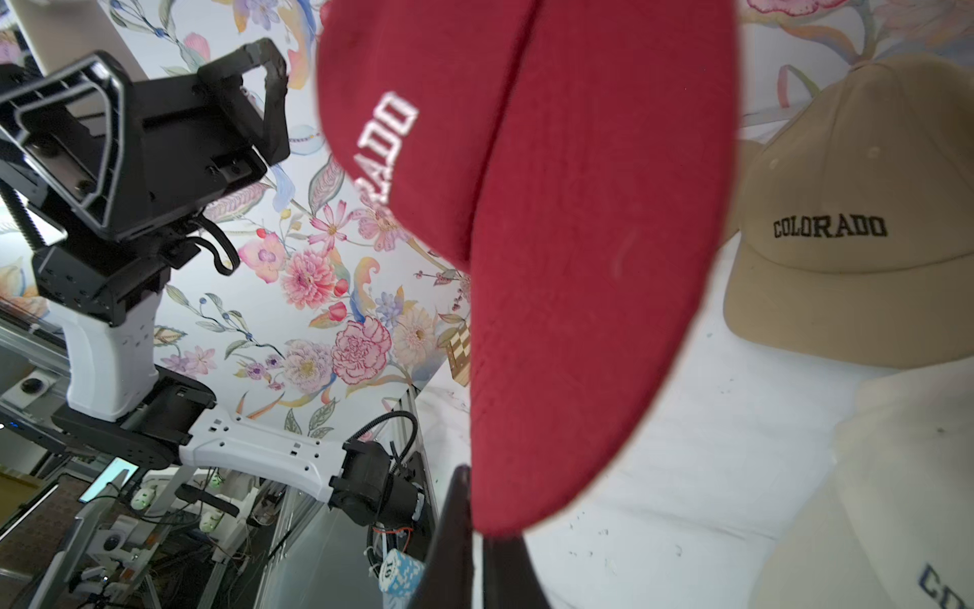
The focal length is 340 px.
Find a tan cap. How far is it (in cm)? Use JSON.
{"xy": [850, 284], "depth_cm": 27.3}
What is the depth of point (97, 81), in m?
0.135
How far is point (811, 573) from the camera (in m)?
0.194
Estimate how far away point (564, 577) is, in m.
0.325
